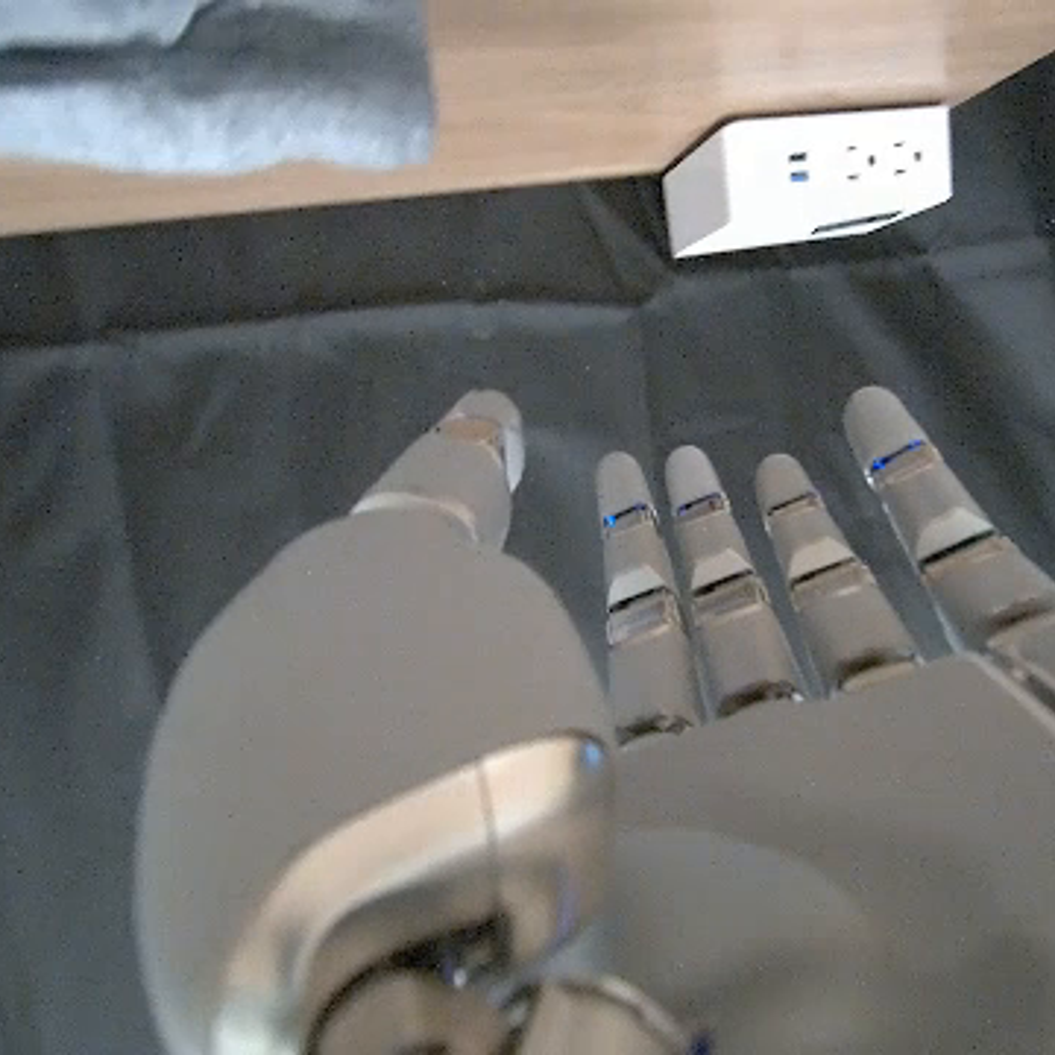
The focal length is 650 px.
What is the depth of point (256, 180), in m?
0.303
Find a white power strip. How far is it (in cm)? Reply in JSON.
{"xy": [807, 177], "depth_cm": 35.0}
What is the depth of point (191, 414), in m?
0.341
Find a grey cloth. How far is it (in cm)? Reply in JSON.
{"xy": [238, 86], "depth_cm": 17.4}
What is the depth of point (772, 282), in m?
0.431
